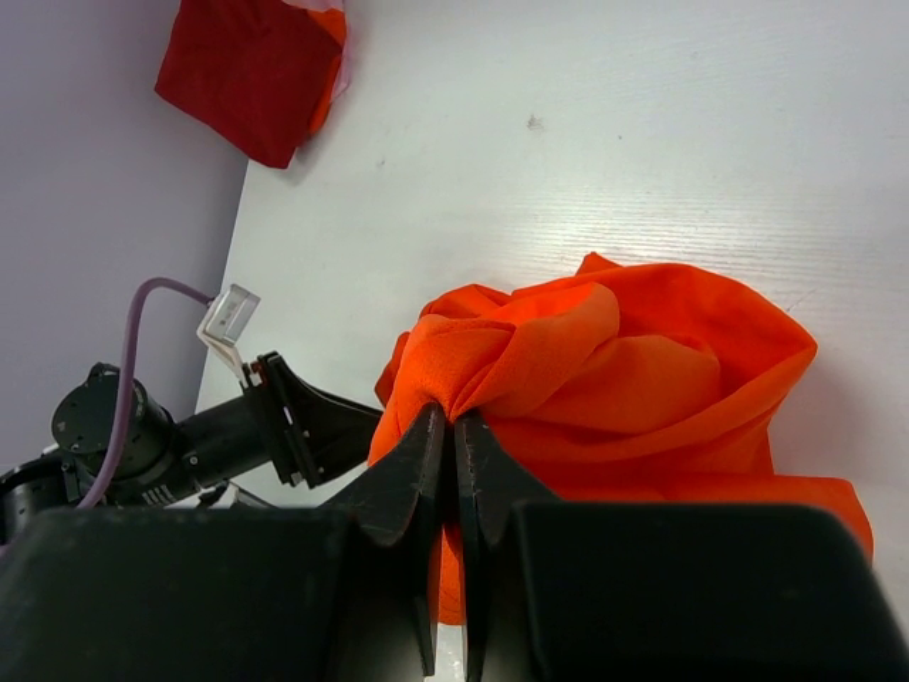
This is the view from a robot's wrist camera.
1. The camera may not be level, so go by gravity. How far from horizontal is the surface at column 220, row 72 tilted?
42 degrees
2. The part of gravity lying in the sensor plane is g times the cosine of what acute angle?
52 degrees
